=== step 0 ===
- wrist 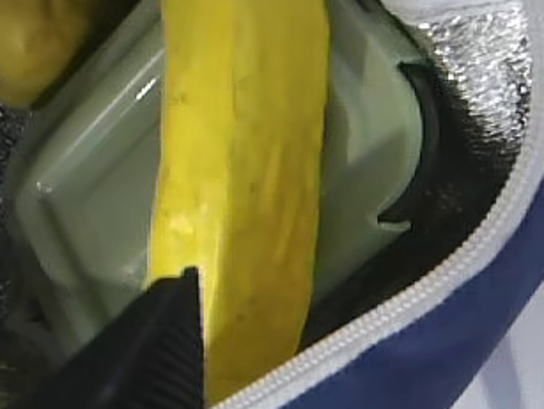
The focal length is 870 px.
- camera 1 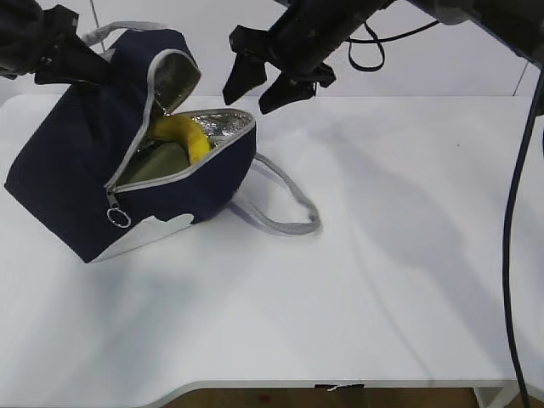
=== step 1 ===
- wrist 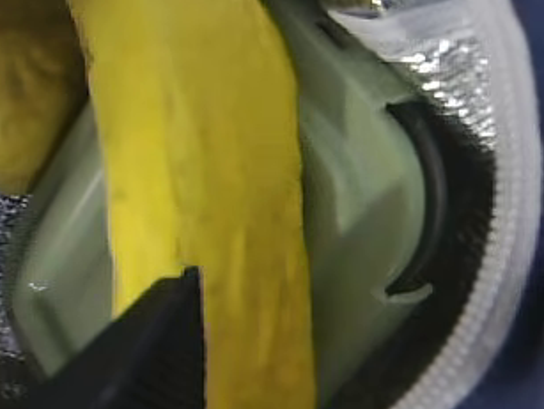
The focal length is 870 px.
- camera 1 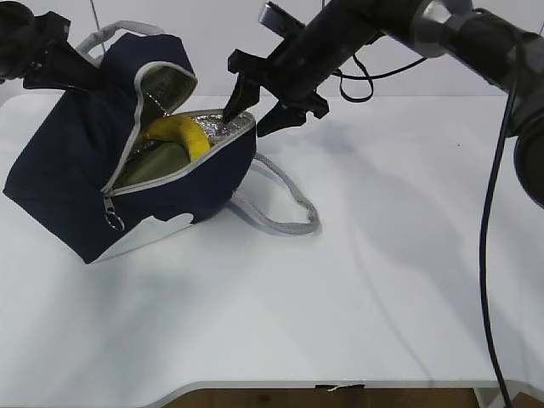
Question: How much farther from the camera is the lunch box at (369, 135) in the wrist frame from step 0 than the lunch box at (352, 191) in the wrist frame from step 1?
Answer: 3.2 centimeters

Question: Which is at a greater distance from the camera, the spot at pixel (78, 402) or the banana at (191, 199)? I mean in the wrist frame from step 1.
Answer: the banana at (191, 199)

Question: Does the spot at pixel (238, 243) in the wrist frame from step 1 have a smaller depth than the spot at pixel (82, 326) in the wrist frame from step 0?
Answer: yes

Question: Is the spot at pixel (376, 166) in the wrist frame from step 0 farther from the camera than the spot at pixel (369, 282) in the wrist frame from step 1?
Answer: yes

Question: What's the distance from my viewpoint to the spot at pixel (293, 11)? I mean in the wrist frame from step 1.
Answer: 19.7 centimeters

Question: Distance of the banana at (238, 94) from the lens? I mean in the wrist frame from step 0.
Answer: 19.9 centimeters

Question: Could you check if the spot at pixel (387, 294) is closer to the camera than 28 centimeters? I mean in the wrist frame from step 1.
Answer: yes

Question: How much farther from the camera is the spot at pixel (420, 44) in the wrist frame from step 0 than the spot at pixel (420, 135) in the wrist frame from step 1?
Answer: 3.5 centimeters

